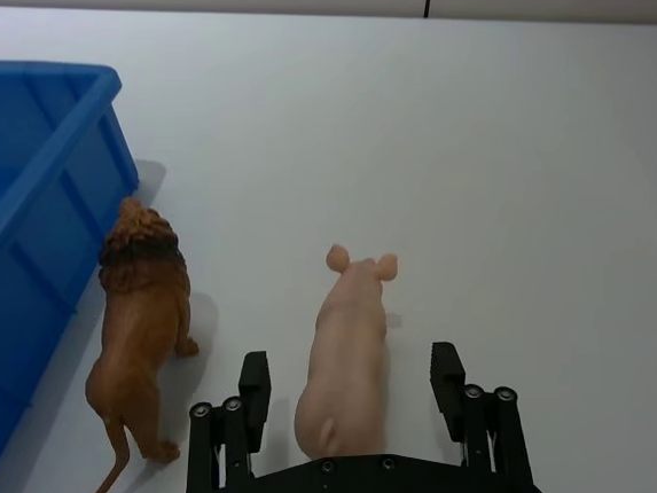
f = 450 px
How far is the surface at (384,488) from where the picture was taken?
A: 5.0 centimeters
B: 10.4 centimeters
B
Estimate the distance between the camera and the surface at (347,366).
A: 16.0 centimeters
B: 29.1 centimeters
A
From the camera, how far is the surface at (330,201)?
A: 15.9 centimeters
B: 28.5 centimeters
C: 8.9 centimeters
B
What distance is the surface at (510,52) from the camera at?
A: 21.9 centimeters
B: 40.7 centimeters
B
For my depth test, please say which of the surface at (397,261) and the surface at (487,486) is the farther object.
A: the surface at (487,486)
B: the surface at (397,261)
B
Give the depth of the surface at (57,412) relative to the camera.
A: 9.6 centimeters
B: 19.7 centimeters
B
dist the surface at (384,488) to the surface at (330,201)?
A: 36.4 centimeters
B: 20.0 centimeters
B
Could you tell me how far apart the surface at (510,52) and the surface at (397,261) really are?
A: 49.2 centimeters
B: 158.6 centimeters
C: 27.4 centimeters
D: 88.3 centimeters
C
